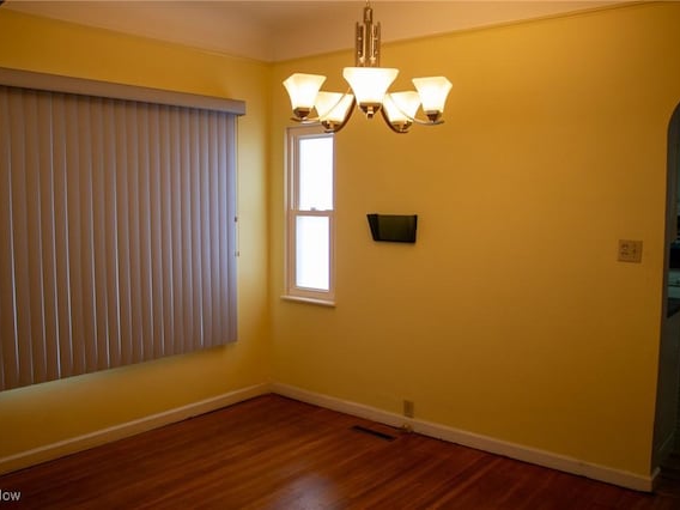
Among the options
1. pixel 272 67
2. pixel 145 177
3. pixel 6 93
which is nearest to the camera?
pixel 6 93

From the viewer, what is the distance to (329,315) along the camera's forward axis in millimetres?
4586

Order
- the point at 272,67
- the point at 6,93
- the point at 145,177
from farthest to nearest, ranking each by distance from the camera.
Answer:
1. the point at 272,67
2. the point at 145,177
3. the point at 6,93

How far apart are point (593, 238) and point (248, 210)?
2471 mm

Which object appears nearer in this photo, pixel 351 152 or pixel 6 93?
pixel 6 93

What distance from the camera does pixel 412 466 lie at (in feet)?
11.9

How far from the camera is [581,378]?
3458 mm

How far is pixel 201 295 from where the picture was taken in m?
4.37

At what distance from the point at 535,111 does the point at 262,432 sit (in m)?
2.63

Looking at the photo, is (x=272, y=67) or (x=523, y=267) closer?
(x=523, y=267)

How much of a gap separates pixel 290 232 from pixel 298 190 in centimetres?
33

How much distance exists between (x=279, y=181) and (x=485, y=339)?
200 cm

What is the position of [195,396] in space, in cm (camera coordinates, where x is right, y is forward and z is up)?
(-103, 446, -101)

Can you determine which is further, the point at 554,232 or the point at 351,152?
the point at 351,152

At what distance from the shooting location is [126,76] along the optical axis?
386 centimetres

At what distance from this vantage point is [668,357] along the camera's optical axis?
353 centimetres

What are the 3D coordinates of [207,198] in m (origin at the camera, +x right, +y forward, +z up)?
(-0.92, 4.35, 0.39)

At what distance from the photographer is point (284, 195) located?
188 inches

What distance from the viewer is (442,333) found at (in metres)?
3.97

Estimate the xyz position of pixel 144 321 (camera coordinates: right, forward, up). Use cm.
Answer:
(-126, 404, -43)

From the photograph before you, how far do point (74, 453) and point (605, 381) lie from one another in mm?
3091

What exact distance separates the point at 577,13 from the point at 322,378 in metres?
2.92

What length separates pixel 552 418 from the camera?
141 inches
